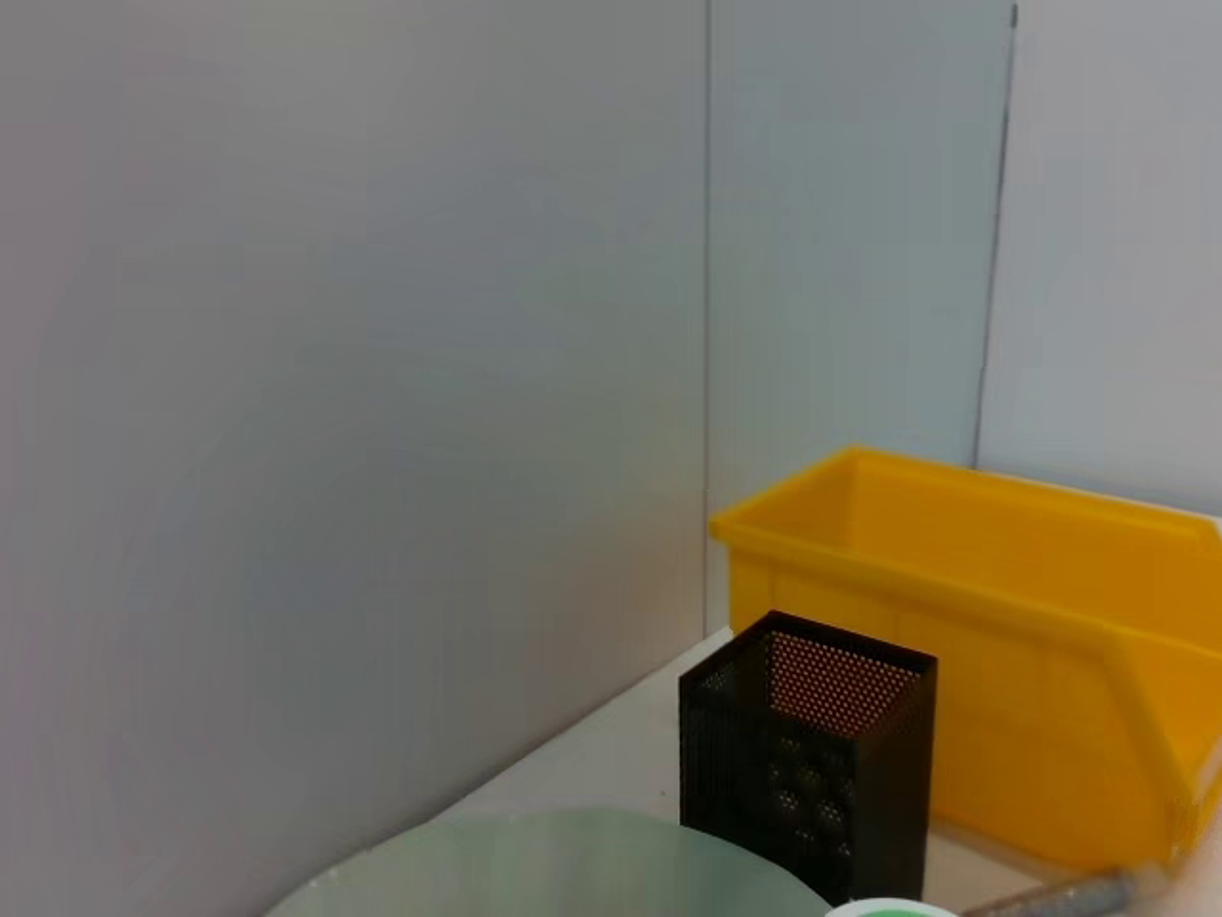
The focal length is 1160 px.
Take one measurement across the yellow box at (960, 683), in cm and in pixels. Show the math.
True size: about 17.2 cm
Edges: (935, 814), (1002, 478)
Size in pixels = sqrt((1002 - 935)^2 + (814 - 478)^2) = 343 px
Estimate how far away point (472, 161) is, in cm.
48.0
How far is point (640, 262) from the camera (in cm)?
57.8
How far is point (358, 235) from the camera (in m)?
0.44
